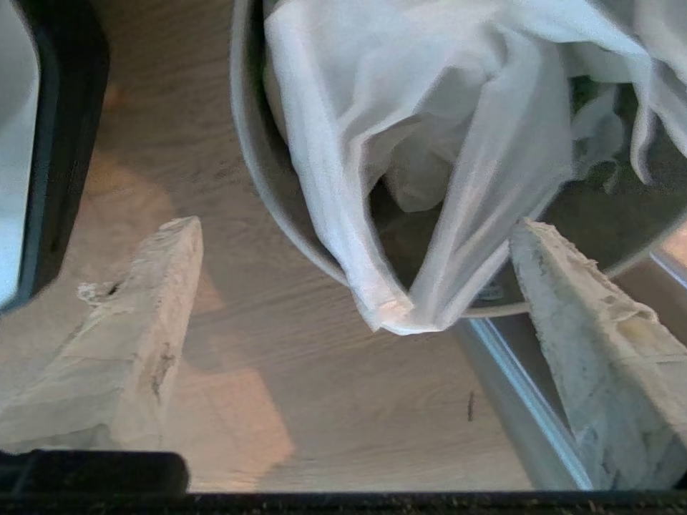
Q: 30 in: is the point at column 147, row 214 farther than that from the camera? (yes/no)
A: no
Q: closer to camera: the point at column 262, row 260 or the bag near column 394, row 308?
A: the bag near column 394, row 308
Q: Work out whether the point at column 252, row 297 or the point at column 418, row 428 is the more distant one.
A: the point at column 418, row 428
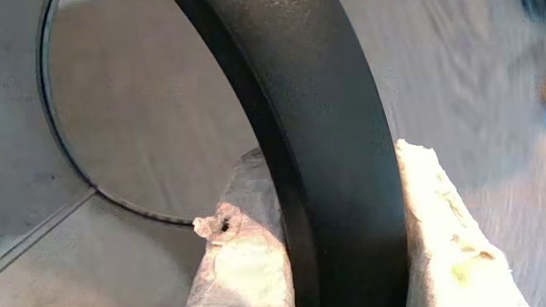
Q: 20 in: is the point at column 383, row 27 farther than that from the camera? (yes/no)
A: yes
